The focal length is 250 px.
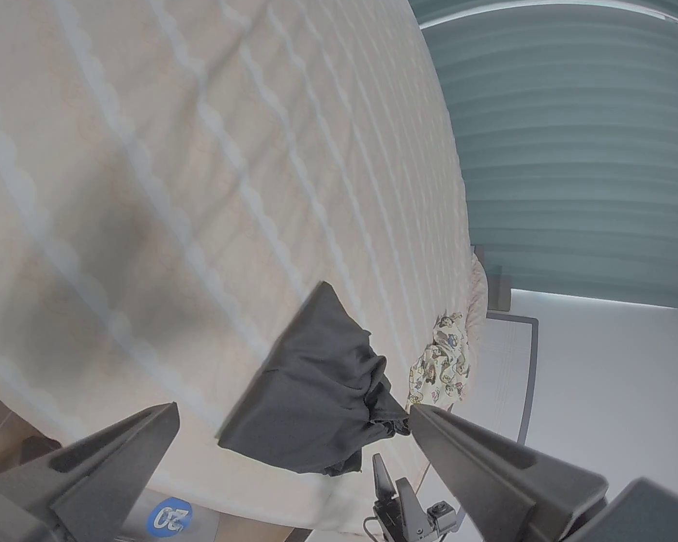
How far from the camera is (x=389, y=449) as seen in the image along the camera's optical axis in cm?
57.2

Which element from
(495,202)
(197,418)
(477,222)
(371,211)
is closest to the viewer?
(197,418)

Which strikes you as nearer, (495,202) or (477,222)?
(495,202)

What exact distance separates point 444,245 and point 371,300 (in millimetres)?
533

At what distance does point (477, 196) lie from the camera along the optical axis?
1534mm

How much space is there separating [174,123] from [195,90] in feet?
0.12

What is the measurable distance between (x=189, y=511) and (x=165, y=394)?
0.520 ft

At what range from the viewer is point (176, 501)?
0.489 feet

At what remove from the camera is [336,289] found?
1.062 ft

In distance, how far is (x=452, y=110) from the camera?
1.27 metres

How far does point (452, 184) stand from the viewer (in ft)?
3.17

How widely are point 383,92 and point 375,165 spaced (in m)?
0.18

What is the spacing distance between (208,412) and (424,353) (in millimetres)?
647

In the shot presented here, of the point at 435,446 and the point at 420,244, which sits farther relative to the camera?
the point at 420,244

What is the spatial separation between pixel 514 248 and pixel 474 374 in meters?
0.96

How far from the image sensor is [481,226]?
165.8cm

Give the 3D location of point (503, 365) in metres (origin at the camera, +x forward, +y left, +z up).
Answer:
(1.334, -1.004, -0.534)

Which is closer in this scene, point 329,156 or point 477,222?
point 329,156

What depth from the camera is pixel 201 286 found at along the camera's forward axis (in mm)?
173

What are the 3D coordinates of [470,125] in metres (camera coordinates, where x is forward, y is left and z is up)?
(1.279, -0.772, 0.824)

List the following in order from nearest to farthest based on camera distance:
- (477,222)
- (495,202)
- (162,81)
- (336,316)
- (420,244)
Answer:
(162,81) < (336,316) < (420,244) < (495,202) < (477,222)

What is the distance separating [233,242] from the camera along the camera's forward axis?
0.20m

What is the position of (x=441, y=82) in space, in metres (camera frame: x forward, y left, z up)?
(1.190, -0.605, 1.038)
